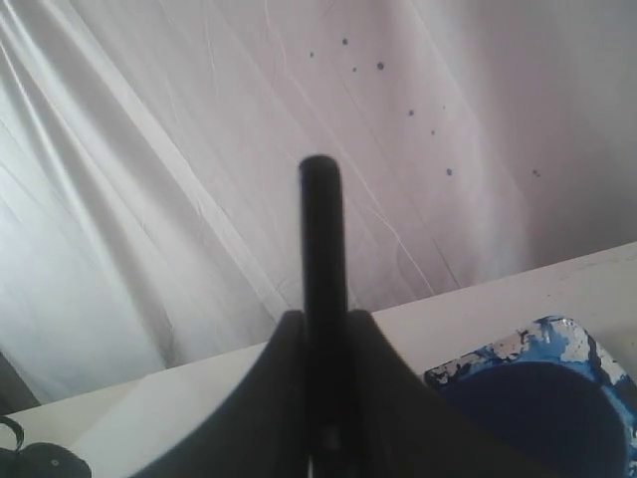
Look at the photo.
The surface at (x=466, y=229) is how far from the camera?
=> About 757mm.
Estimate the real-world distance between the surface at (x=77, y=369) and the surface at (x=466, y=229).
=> About 1459mm.
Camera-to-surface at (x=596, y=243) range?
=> About 668mm.
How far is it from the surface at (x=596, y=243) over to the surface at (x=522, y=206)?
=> About 106mm.
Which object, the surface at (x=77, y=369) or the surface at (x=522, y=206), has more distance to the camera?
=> The surface at (x=77, y=369).
